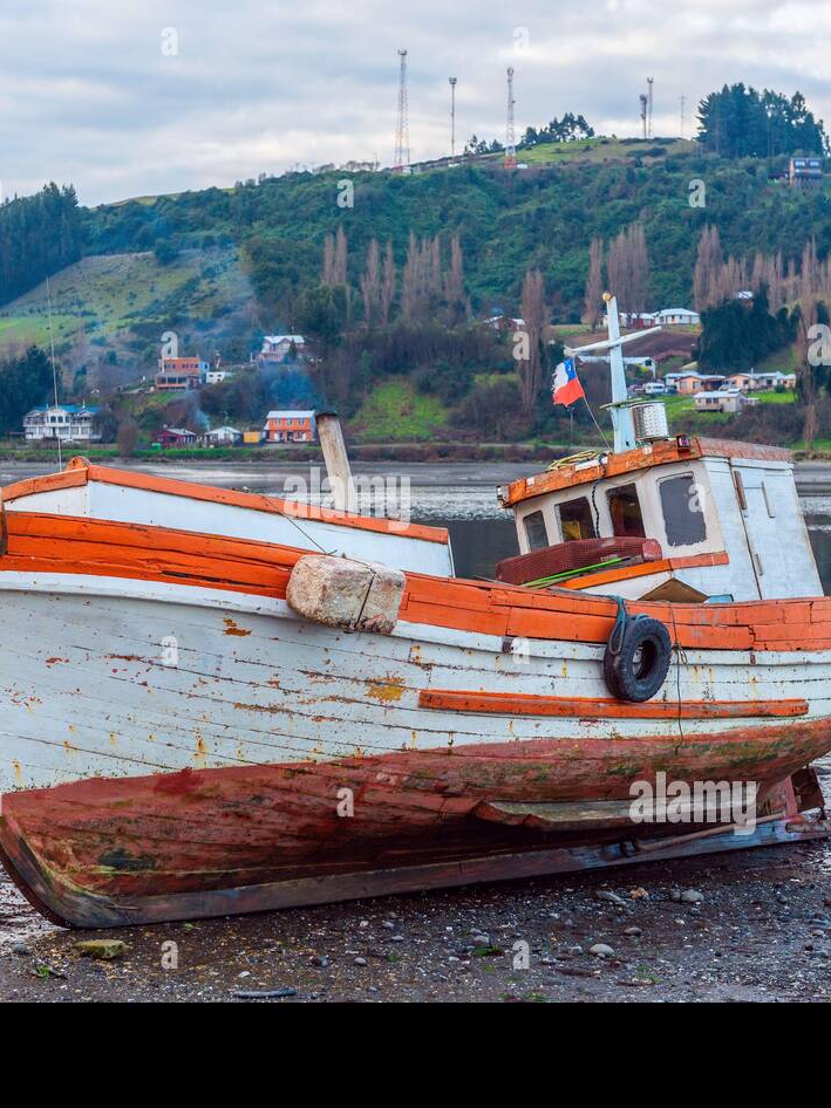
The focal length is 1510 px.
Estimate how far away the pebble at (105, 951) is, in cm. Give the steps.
Edges: (73, 948), (129, 948)
Actual span ≈ 32.5 cm
Span in the image = 129 - 73 = 56 px
Distance = focal length · actual span / span in the image = 1510 · 32.5 / 56 = 876.3 cm
